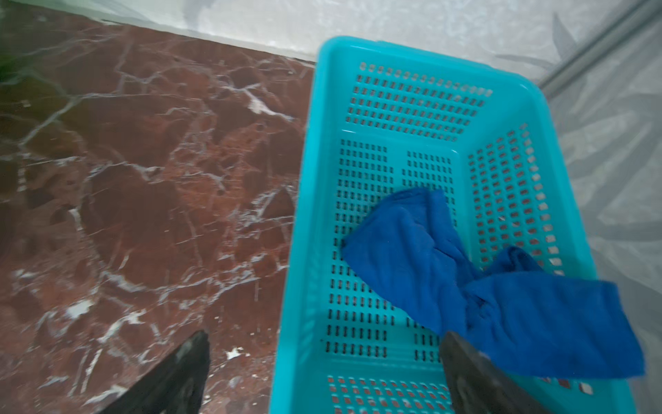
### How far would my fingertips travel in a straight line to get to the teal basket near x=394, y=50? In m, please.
Approx. 0.282 metres

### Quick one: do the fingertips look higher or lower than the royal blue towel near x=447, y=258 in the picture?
Lower

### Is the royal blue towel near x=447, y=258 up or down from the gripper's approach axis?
Down

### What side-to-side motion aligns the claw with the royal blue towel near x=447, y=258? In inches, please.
5.8 inches right

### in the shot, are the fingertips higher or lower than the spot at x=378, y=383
Higher

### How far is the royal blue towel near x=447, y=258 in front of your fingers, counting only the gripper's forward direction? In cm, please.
Approx. 15.2 centimetres

